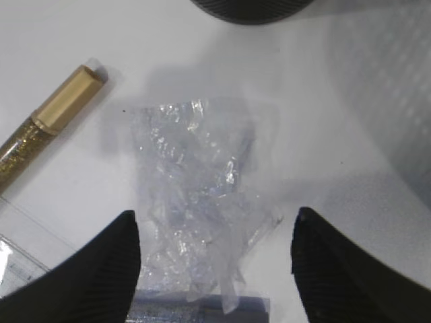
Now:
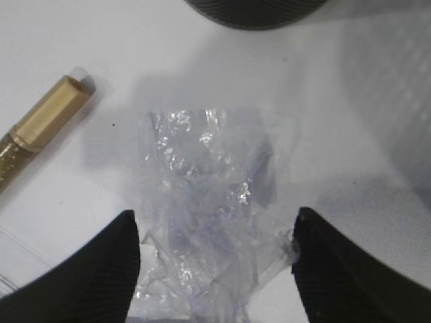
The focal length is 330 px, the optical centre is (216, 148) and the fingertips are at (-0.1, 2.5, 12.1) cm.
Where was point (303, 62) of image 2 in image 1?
[291, 55]
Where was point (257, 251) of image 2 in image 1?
[245, 221]
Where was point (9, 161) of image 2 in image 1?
[30, 142]
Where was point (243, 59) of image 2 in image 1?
[237, 52]
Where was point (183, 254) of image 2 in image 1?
[180, 228]
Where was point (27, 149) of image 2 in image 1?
[47, 131]
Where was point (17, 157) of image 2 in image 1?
[37, 139]
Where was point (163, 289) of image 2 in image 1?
[164, 262]
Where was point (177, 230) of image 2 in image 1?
[173, 207]
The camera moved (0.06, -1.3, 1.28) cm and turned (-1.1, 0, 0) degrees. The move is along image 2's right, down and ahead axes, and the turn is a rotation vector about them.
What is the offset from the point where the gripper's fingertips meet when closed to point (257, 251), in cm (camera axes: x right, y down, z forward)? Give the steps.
Same point in image 1: (245, 221)
Lens distortion: small
With the camera's turn undone = (245, 221) rotated by (1.1, 0, 0) degrees = (245, 214)
Disparity in y = 214 - 251 = -37 px
Pixels from centre = 214 - 148 = 66 px
Depth = (focal length * move down - pixels from centre * move ahead) / disparity = (330 * (-1.3) - 66 * 1.28) / (-37) = (-429 - 84.48) / (-37) = -513.48 / (-37) = 13.9 cm
Right of the camera = (x - centre x) * depth / focal length = (257 - 216) * 13.9 / 330 = 1.7 cm
Down from the camera = (y - centre y) * depth / focal length = (251 - 148) * 13.9 / 330 = 4.3 cm
From the fingertips = (right, down, depth) - fingertips = (1.7, 4.3, 13.9) - (-0.1, 2.5, 12.1) = (1.8, 1.8, 1.8) cm
Is that point where the fingertips would close? no
